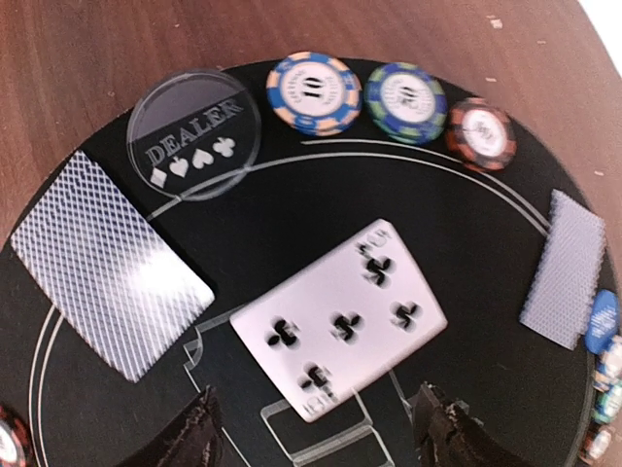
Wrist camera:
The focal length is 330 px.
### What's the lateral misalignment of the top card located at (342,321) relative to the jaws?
About 10 mm to the right, I think.

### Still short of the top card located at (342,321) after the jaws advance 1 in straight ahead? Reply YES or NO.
YES

